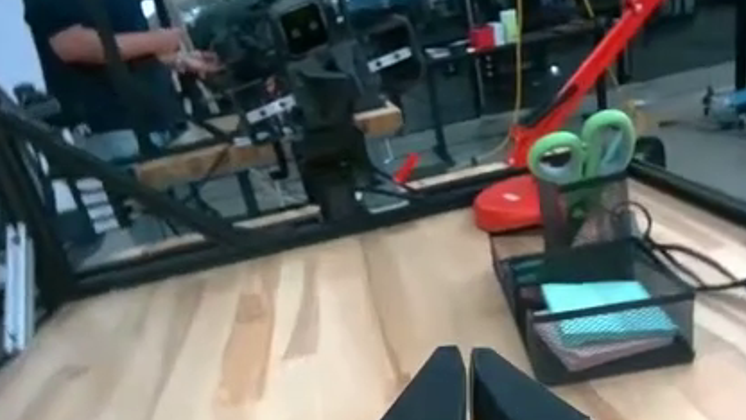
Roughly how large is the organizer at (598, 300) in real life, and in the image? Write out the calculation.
Real size ≈ 13.4 cm
Opposite edges: (511, 310), (693, 310)
Size in the image = 693 − 511 = 182 px
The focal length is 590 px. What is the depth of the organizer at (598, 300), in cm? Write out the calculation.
Depth = focal length × real size ÷ size in the image = 590 × 13.4 ÷ 182 = 43.4 cm
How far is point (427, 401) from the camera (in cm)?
8.1
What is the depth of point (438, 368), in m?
0.09
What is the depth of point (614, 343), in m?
0.39
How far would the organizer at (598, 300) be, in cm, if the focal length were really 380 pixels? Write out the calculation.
Depth = focal length × real size ÷ size in the image = 380 × 13.4 ÷ 182 = 28.0 cm
